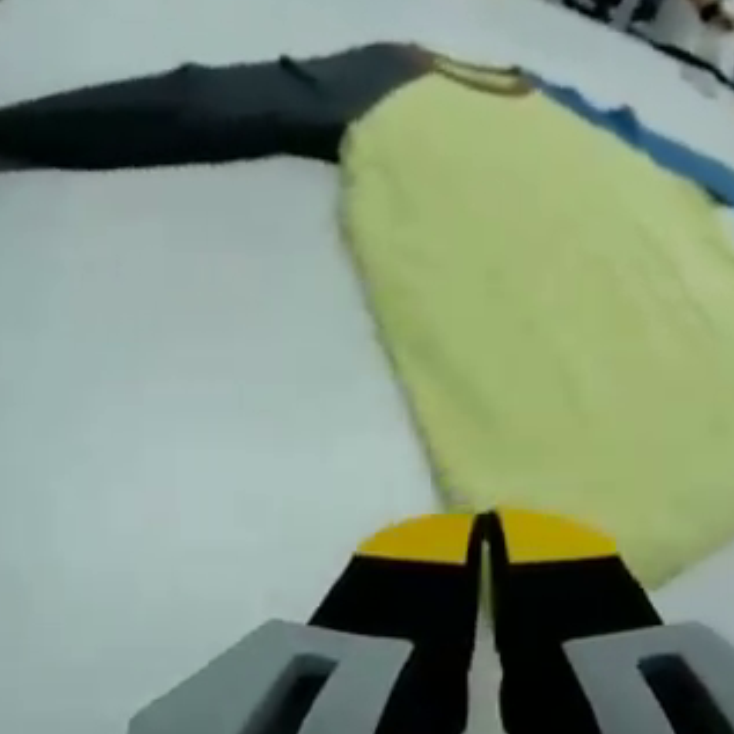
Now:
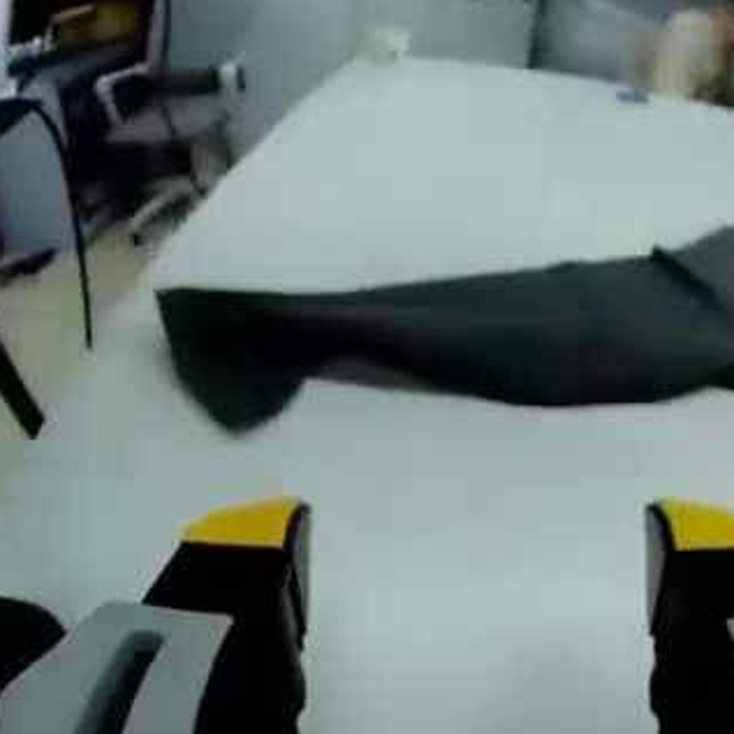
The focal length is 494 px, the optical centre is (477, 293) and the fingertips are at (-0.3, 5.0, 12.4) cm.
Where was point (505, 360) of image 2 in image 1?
[92, 137]
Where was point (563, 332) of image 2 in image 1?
[148, 110]
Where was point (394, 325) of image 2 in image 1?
[15, 116]
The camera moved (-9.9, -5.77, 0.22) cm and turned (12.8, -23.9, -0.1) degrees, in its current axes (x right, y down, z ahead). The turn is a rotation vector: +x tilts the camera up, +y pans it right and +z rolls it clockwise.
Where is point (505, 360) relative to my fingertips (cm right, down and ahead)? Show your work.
Match in image 1: (92, 137)
Lens distortion: too large to triangulate
Depth by eye ≈ 23.4 cm
Right of the camera = (x − centre x) × depth / focal length = (505 − 477) × 23.4 / 494 = 1.3 cm
Down from the camera = (y − centre y) × depth / focal length = (360 − 293) × 23.4 / 494 = 3.2 cm
Offset = (right, down, depth) − fingertips = (1.3, 3.2, 23.4) − (-0.3, 5.0, 12.4) = (1.6, -1.8, 11.0) cm
Is that point where the fingertips would close? no
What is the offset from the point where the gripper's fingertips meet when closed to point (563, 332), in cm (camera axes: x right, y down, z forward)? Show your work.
Match in image 1: (148, 110)
Lens distortion: too large to triangulate
Depth by eye ≈ 24.8 cm
Right of the camera = (x − centre x) × depth / focal length = (563 − 477) × 24.8 / 494 = 4.3 cm
Down from the camera = (y − centre y) × depth / focal length = (332 − 293) × 24.8 / 494 = 2.0 cm
Offset = (right, down, depth) − fingertips = (4.3, 2.0, 24.8) − (-0.3, 5.0, 12.4) = (4.6, -3.0, 12.4) cm
Is that point where the fingertips would close? no
